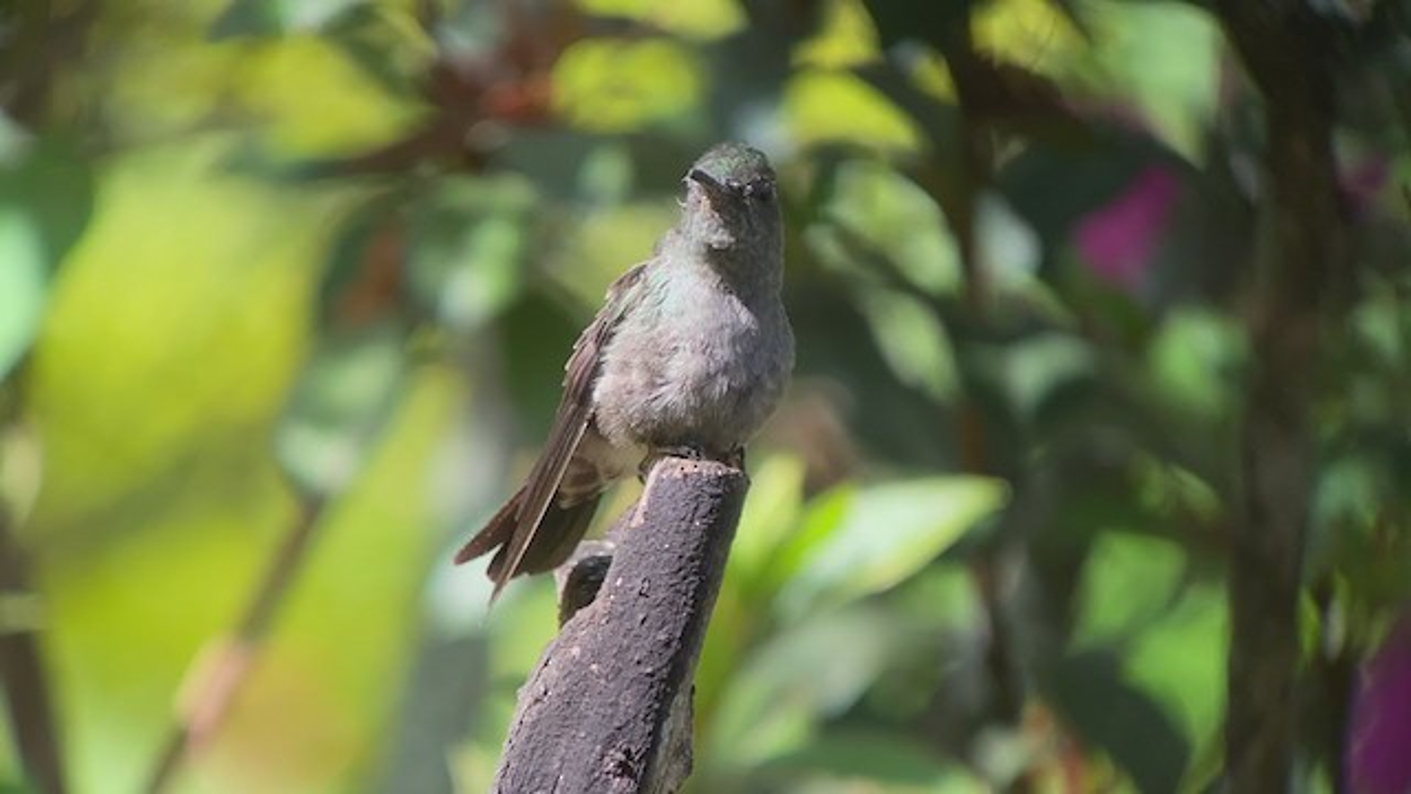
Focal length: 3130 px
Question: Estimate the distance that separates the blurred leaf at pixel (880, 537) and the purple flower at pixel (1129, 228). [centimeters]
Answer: 20.3 centimeters.

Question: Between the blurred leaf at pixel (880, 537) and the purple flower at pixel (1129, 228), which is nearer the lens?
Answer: The blurred leaf.

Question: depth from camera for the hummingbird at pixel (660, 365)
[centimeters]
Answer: 51.8 centimeters.

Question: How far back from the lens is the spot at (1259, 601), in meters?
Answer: 0.637 meters.

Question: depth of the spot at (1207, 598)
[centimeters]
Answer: 75.1 centimeters.

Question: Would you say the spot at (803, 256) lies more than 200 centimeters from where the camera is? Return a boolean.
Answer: False

